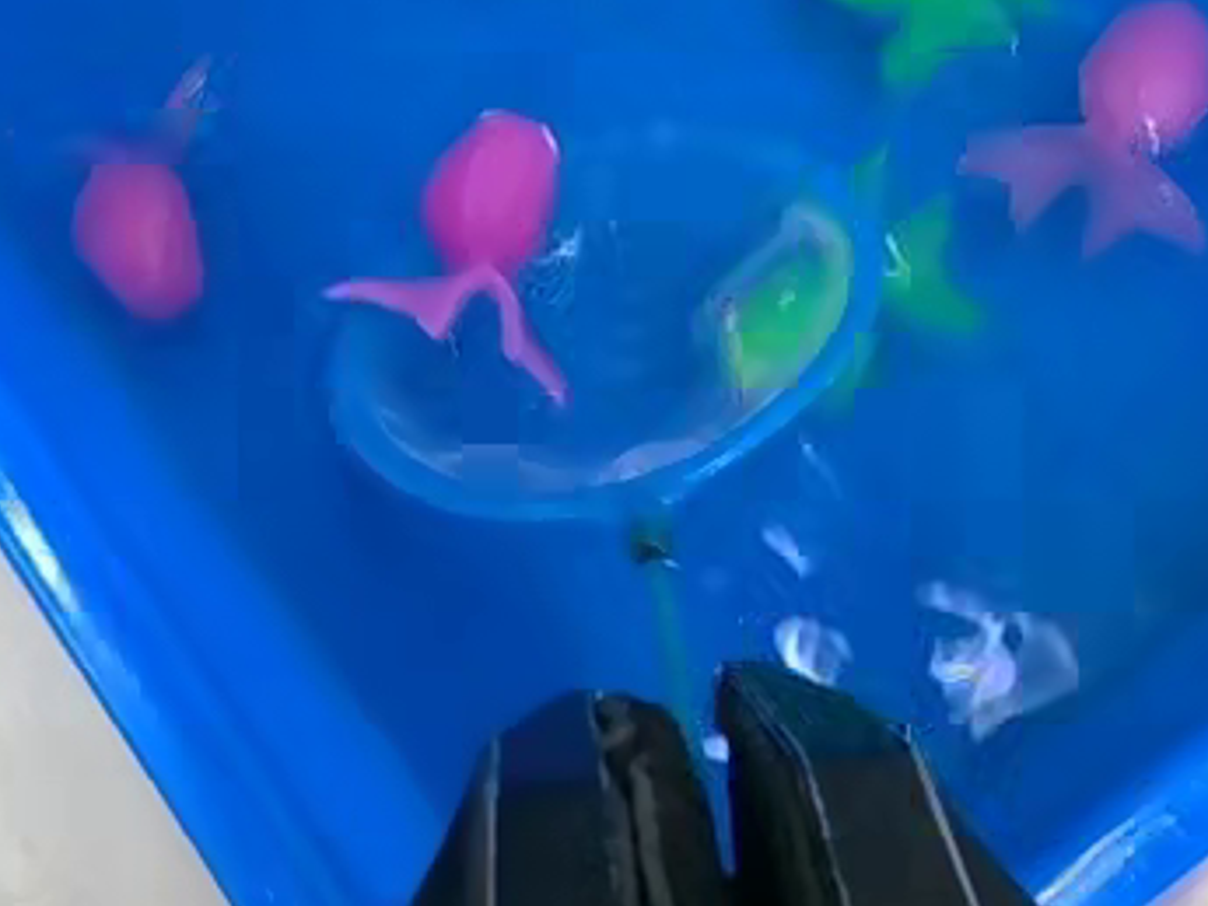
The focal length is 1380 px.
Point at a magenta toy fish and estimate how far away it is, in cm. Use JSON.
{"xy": [134, 229], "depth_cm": 19.2}
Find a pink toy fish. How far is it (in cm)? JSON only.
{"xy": [491, 187], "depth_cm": 19.6}
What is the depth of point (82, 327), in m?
0.202
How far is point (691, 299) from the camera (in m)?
0.196
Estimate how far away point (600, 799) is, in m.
0.074
